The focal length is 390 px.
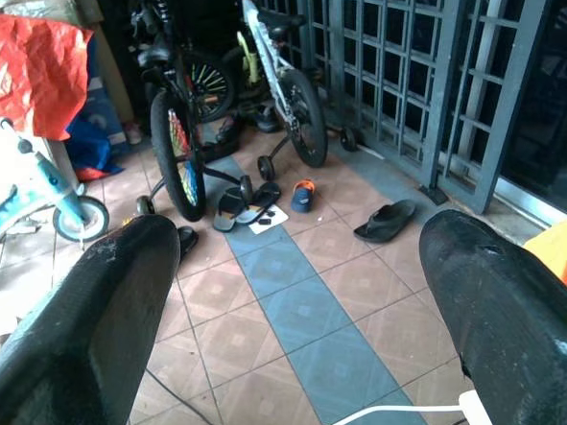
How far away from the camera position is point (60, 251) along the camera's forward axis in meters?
1.322

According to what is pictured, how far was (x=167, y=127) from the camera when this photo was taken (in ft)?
3.813

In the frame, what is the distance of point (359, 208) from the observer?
1.295m

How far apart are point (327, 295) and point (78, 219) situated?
87.2cm

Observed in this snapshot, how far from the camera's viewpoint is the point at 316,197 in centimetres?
136.7

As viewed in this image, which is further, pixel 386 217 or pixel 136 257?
pixel 386 217

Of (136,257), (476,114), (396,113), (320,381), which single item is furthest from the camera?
(396,113)

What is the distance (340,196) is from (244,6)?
84.8cm

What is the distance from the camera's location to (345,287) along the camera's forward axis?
1080mm

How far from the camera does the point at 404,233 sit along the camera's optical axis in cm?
118.6

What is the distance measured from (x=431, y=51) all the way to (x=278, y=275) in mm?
788

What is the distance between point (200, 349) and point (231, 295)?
17.4 cm

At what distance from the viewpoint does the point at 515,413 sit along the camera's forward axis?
6.7 cm

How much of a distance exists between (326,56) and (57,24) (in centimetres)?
101.7

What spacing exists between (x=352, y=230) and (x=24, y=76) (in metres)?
1.281

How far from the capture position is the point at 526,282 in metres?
0.066

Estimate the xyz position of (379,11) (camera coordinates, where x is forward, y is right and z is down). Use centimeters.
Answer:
(124.7, 30.8, -64.8)

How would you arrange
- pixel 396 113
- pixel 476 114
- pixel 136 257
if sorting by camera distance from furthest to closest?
pixel 396 113, pixel 476 114, pixel 136 257

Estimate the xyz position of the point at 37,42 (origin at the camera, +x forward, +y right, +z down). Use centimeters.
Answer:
(137.3, -88.1, -60.9)

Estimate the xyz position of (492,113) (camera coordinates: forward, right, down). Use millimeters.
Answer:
(1068, 574, -271)

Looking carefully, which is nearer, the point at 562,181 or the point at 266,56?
the point at 562,181

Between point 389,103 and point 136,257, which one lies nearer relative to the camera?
point 136,257

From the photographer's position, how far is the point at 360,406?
85.2cm
